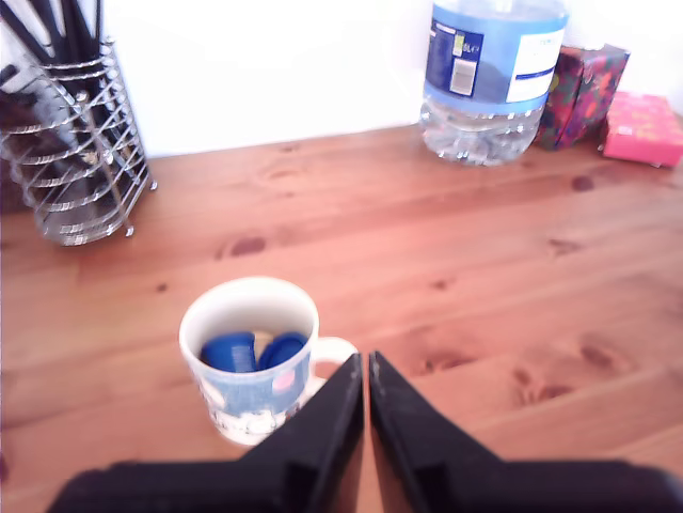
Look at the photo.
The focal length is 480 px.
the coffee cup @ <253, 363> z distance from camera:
30.4 centimetres.
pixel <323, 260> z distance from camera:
47.0 centimetres.
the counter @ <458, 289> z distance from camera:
44.2 centimetres.
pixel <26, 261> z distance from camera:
45.9 centimetres.
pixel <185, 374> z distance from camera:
36.1 centimetres.
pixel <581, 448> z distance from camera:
32.4 centimetres.
